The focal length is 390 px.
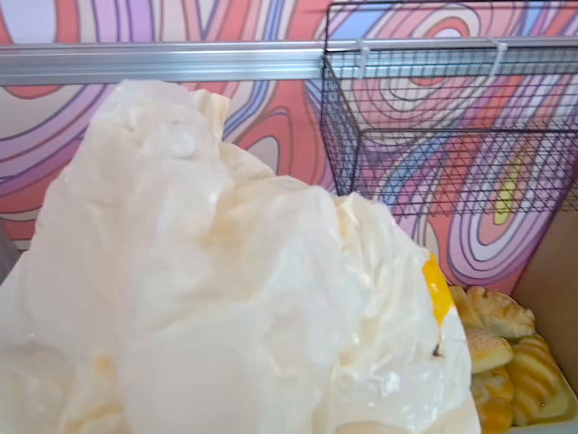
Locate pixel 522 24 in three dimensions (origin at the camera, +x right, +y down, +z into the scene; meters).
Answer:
(0.273, -0.210, 0.454)

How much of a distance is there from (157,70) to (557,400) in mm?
714

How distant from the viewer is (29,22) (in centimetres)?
39.3

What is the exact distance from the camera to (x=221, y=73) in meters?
0.429

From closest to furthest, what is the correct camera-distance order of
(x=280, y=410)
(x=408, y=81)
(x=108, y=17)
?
(x=280, y=410)
(x=108, y=17)
(x=408, y=81)

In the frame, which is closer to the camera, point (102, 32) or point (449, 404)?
point (449, 404)

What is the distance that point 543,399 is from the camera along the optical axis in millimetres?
588

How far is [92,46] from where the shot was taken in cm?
41.1

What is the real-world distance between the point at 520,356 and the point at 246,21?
0.602 meters

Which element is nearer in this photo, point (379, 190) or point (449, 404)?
point (449, 404)

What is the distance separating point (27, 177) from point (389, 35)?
0.480 m

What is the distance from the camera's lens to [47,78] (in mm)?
418

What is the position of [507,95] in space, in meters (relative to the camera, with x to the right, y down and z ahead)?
(0.282, -0.147, 0.505)

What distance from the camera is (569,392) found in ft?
2.023

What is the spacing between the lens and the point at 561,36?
17.29 inches

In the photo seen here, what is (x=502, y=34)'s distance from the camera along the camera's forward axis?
1.504 ft

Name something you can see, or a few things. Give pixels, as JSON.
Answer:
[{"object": "cream plastic bag", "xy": [207, 314]}]
